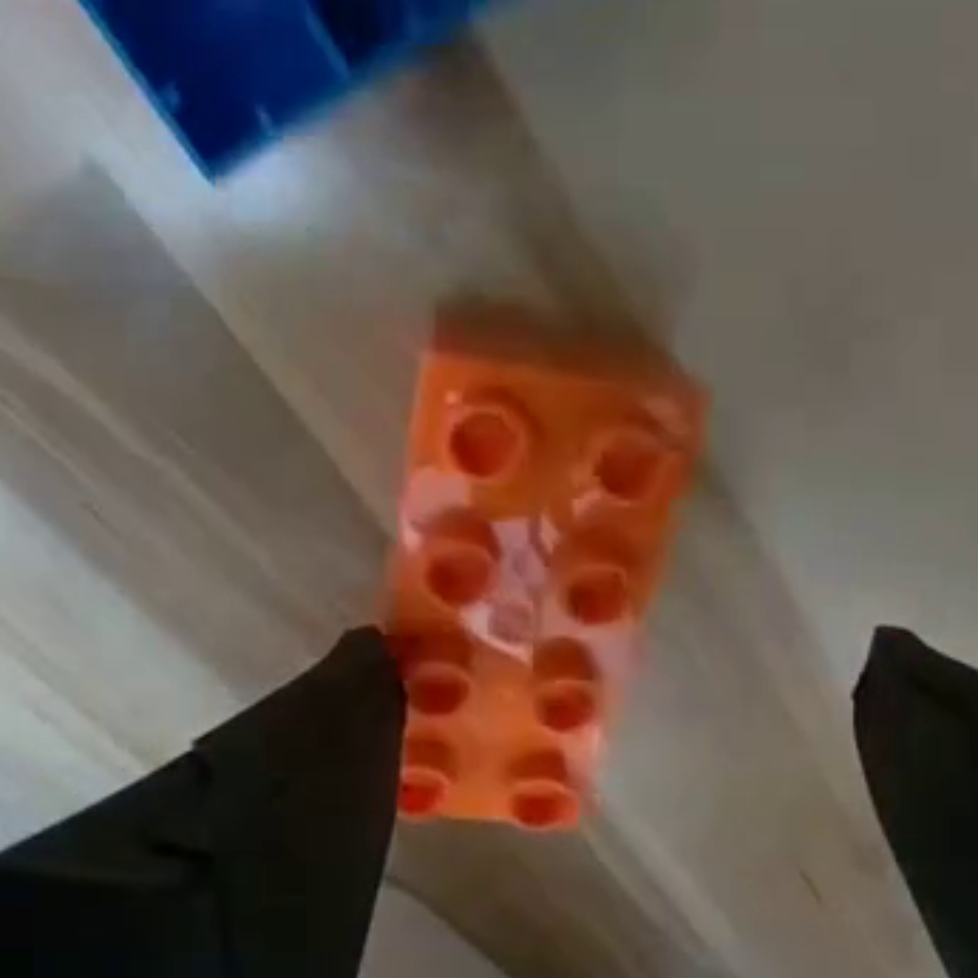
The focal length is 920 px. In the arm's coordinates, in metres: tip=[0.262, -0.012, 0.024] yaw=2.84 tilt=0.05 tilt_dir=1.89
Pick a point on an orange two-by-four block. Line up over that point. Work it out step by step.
Orange two-by-four block: at (520, 579)
Where the gripper would land: (623, 666)
Error right in the picture ≈ -0.012 m
Error up in the picture ≈ 0.012 m
Picture right, in the arm's axes = (cos(yaw), sin(yaw)) = (cos(2.84), sin(2.84)) = (-0.955, 0.297)
Picture up, in the arm's axes = (-sin(yaw), cos(yaw)) = (-0.297, -0.955)
Move = error right * picture right + error up * picture up = -0.012 * (-0.955, 0.297) + 0.012 * (-0.297, -0.955) = (0.008, -0.015) m
Goal = tip + move = (0.262, -0.012) + (0.008, -0.015) = (0.270, -0.027) m
Length of the move = sqrt(0.008^2 + (-0.015)^2) = 0.017 m
Lined up before moving (within 0.02 m)? 0.017 < 0.02, so yes
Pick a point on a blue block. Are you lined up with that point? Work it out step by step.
Blue block: at (265, 66)
Where the gripper would land: (623, 666)
Error right in the picture ≈ -0.033 m
Error up in the picture ≈ 0.066 m
Picture right, in the arm's axes = (cos(yaw), sin(yaw)) = (cos(2.84), sin(2.84)) = (-0.955, 0.297)
Picture up, in the arm's axes = (-sin(yaw), cos(yaw)) = (-0.297, -0.955)
Move = error right * picture right + error up * picture up = -0.033 * (-0.955, 0.297) + 0.066 * (-0.297, -0.955) = (0.012, -0.073) m
Goal = tip + move = (0.262, -0.012) + (0.012, -0.073) = (0.274, -0.085) m
Length of the move = sqrt(0.012^2 + (-0.073)^2) = 0.074 m
Lined up (within 0.02 m)? 0.074 >= 0.02, so no
